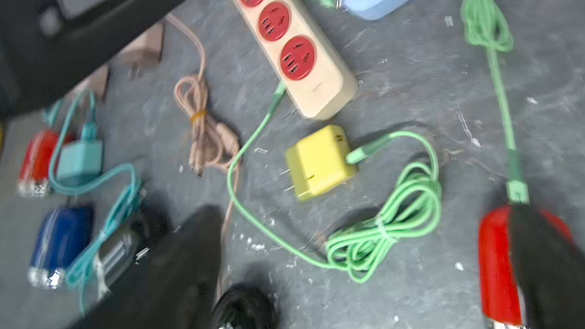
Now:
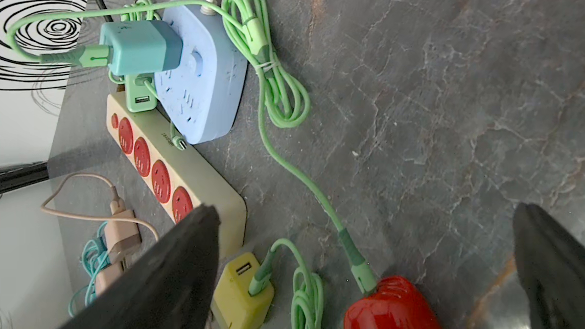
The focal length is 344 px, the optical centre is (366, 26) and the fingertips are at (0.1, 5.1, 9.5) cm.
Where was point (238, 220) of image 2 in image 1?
[348, 95]
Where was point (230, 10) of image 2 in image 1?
out of view
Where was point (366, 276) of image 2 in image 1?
[524, 194]
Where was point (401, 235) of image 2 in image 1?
[553, 180]
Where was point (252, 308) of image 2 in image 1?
[346, 172]
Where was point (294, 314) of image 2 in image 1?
[399, 198]
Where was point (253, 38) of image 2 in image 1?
out of view
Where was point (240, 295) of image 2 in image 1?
[337, 157]
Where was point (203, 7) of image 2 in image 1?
out of view
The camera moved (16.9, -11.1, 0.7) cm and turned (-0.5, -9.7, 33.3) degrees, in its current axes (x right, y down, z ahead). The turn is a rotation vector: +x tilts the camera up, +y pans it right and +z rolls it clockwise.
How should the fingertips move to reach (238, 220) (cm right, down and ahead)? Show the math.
Same point in image 1: (348, 95)
Lens distortion: small
Without the rotation = (348, 95) rotated by (0.5, 9.7, -33.3) degrees = (444, 75)
Shift in x = 444 - 238 = 206 px
Pixels from centre = 444 - 366 = 78 px
Depth = (focal length × move right - pixels from centre × move ahead) / shift = (344 × 16.9 - 78 × 0.7) / 206 = (5813.6 - 54.6) / 206 = 5759 / 206 = 28.0 cm
Right of the camera ≈ -10.4 cm
Down from the camera ≈ 14.7 cm
Offset = (right, down, depth) - fingertips = (-10.4, 14.7, 28.0) - (0.1, 5.1, 9.5) = (-10.5, 9.6, 18.5) cm
Between the fingers? no
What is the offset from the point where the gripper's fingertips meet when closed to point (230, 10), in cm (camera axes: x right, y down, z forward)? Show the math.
Same point in image 1: out of view, so can't triangulate
Depth ≈ 26.1 cm
Right of the camera = (x - centre x) × depth / focal length = (230 - 366) × 26.1 / 344 = -10.3 cm
Down from the camera = (y - centre y) × depth / focal length = (10 - 26) × 26.1 / 344 = -1.2 cm
Offset = (right, down, depth) - fingertips = (-10.3, -1.2, 26.1) - (0.1, 5.1, 9.5) = (-10.4, -6.3, 16.6) cm
Between the fingers? no
